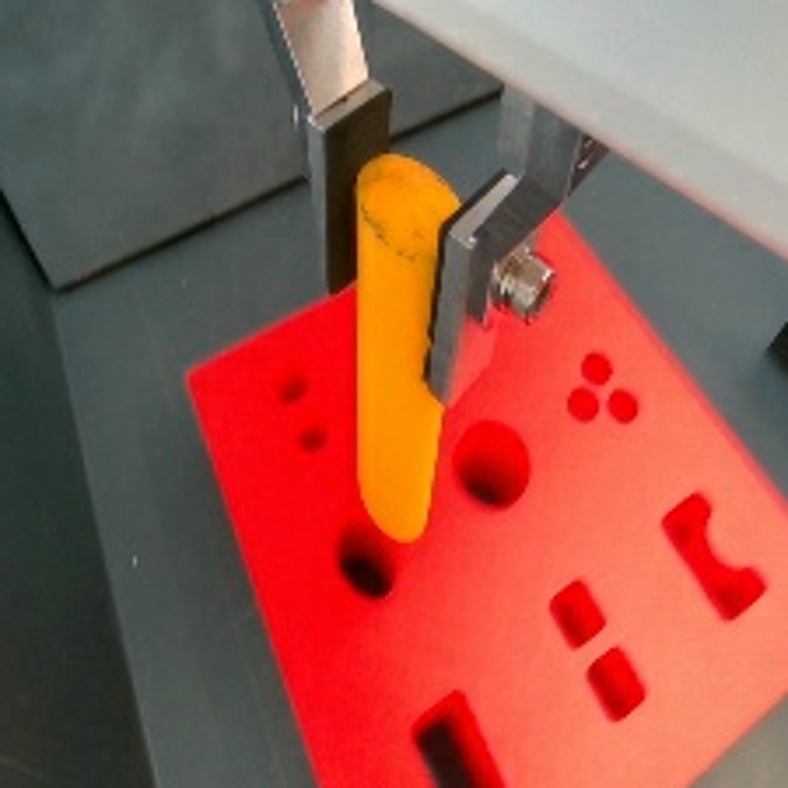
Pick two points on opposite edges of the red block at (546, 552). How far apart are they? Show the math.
Actual size ≈ 23.4 cm
Endpoints: (275, 648), (761, 478)
Apparent size = √((761 - 275)² + (648 - 478)²) = 515 px
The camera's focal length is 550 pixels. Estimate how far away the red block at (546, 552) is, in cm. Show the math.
Distance = focal length · actual size / apparent size = 550 · 23.4 / 515 = 25.0 cm
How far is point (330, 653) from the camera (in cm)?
22.7
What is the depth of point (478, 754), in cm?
22.6
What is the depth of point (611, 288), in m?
0.307
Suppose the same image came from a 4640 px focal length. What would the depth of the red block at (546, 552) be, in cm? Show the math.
Distance = focal length · actual size / apparent size = 4640 · 23.4 / 515 = 210.8 cm
